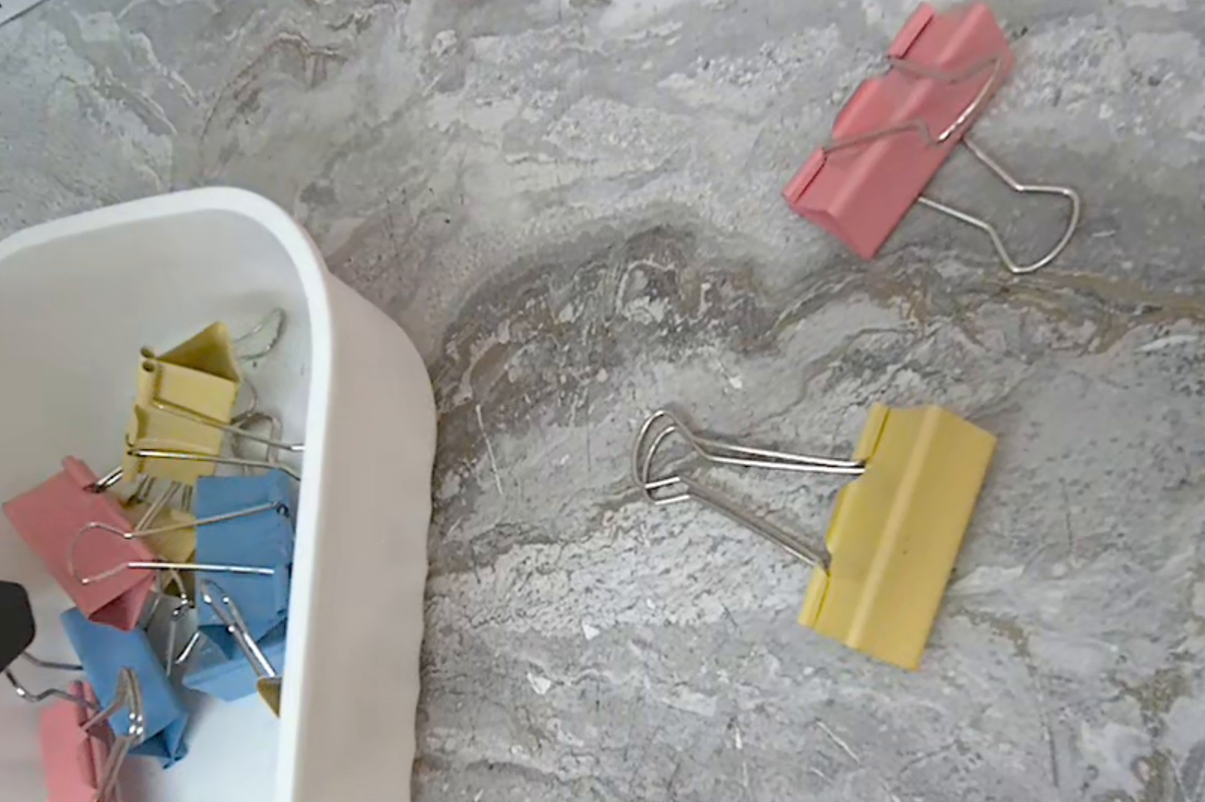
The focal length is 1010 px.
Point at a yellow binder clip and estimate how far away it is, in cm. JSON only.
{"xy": [884, 556], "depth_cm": 21.3}
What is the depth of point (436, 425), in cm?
28.4
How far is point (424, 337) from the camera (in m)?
0.303
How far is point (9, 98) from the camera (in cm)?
41.9
